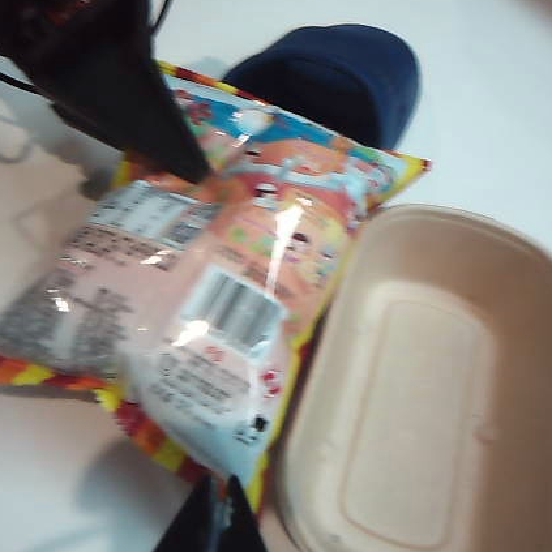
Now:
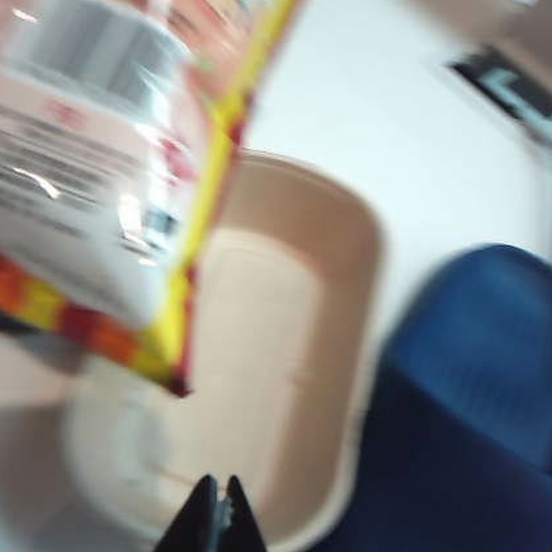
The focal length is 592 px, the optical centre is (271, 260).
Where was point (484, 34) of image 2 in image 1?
out of view
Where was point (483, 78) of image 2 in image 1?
out of view
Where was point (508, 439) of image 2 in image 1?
out of view
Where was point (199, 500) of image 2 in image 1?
on the gripper
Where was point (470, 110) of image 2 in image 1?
out of view
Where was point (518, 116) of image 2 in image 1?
out of view
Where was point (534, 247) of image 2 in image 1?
out of view
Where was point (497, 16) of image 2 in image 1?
out of view
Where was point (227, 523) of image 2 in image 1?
on the gripper
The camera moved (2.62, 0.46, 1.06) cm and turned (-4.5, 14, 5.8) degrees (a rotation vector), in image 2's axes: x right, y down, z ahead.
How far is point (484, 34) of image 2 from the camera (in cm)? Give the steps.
Same point in image 1: out of view, so can't triangulate
Depth ≈ 50.6 cm
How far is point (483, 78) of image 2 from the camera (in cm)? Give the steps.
Same point in image 1: out of view, so can't triangulate
Depth ≈ 47.2 cm
